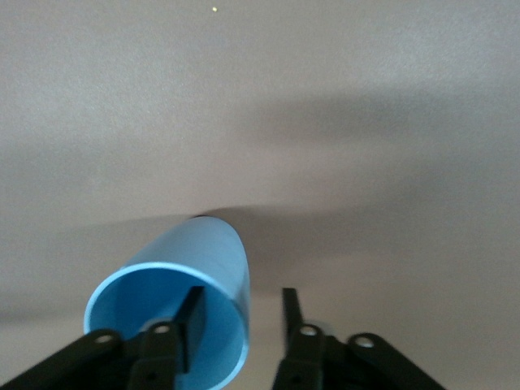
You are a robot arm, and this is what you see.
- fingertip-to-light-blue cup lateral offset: left 2.1cm
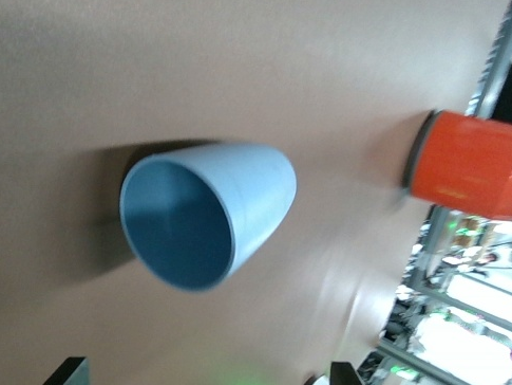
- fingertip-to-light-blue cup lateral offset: left 1.2cm
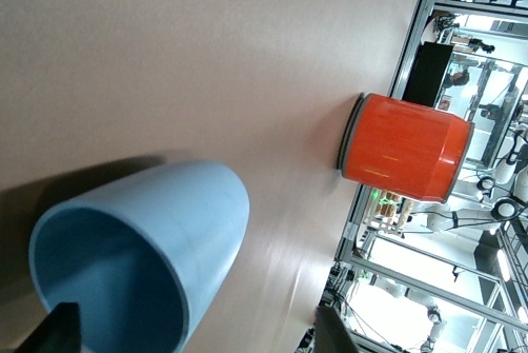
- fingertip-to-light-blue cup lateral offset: left 3.8cm
